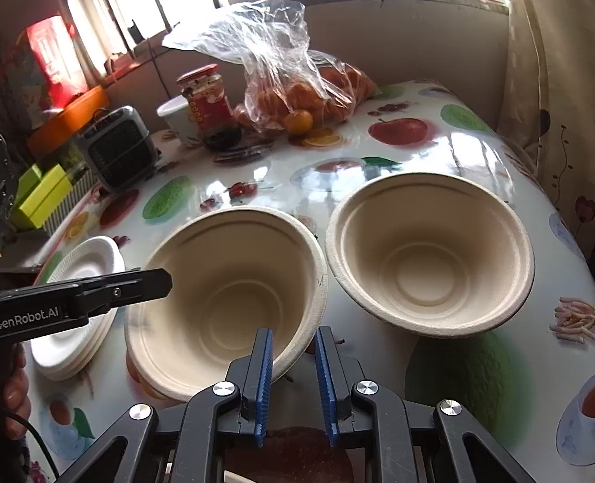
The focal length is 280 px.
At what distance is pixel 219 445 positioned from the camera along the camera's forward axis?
56 mm

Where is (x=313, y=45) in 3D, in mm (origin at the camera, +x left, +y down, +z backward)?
(-37, -414, -470)

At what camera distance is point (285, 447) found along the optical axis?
126 mm

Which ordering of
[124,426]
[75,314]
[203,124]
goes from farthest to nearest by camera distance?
1. [203,124]
2. [75,314]
3. [124,426]

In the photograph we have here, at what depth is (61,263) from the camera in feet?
0.883

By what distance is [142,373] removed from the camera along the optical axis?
0.121 metres

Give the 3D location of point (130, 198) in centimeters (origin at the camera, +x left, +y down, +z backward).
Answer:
(27.2, -7.6, -38.7)

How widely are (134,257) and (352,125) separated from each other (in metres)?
0.337

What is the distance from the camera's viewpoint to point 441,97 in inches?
14.64

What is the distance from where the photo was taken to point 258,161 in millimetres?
349

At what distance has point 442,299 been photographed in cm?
16.5

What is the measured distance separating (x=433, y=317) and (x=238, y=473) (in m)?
0.158

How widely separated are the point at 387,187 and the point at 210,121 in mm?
301

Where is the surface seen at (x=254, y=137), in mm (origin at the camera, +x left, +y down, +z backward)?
(66, -165, -409)

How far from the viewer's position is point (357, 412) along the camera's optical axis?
0.227 feet

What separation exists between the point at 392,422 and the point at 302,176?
0.889ft

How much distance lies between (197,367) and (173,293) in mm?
56

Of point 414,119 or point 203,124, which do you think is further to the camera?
point 203,124

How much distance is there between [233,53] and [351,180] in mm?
297

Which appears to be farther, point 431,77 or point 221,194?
point 431,77

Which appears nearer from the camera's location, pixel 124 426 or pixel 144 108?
pixel 124 426

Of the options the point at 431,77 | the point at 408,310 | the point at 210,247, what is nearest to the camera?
the point at 408,310

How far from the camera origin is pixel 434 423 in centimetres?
6.0
